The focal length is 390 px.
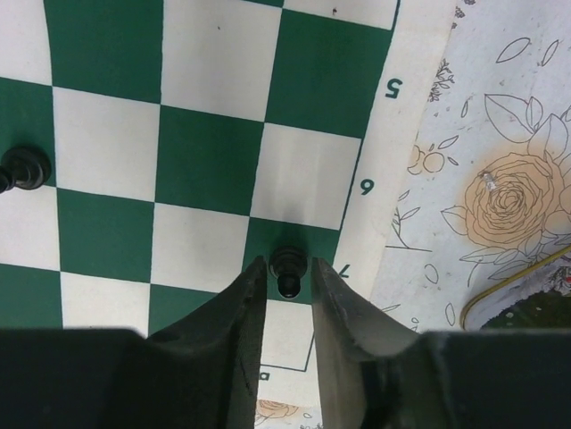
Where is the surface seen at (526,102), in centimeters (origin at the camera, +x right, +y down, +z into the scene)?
(8.9, -4.1, 14.0)

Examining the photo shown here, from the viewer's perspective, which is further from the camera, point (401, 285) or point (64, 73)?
point (401, 285)

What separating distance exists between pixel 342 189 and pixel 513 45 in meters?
0.08

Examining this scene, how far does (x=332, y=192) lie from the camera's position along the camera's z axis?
0.493ft

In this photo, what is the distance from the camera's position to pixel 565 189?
0.15 metres

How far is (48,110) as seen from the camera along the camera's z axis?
137mm

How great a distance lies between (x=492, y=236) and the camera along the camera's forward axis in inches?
6.29

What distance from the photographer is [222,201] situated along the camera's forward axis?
0.15 meters

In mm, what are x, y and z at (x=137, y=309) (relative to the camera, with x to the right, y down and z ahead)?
(-64, 42, 169)

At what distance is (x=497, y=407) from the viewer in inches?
1.15

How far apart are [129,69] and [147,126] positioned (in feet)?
0.06

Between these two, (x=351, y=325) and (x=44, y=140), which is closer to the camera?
(x=351, y=325)

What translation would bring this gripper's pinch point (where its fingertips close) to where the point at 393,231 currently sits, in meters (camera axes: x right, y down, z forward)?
(0.043, -0.013, 0.009)

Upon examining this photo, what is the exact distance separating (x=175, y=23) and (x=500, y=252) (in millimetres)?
155

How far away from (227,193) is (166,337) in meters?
0.08

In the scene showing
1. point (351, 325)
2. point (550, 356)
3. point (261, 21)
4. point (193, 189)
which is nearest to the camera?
point (550, 356)

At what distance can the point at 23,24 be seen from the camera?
127 millimetres

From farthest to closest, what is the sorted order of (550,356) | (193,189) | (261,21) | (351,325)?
(193,189)
(261,21)
(351,325)
(550,356)

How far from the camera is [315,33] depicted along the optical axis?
12.9 cm

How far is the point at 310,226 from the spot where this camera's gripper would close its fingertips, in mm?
19

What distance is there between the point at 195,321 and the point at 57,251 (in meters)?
0.10

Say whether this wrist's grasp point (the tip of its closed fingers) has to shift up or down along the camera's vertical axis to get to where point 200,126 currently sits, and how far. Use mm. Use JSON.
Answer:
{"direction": "up", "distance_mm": 52}

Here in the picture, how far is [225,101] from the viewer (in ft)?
0.45

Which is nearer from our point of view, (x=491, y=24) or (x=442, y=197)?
(x=491, y=24)

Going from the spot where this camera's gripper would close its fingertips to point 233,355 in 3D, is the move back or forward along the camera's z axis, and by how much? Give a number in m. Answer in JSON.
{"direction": "back", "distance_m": 0.072}

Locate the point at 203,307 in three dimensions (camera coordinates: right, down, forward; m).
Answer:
(-0.020, 0.023, 0.094)
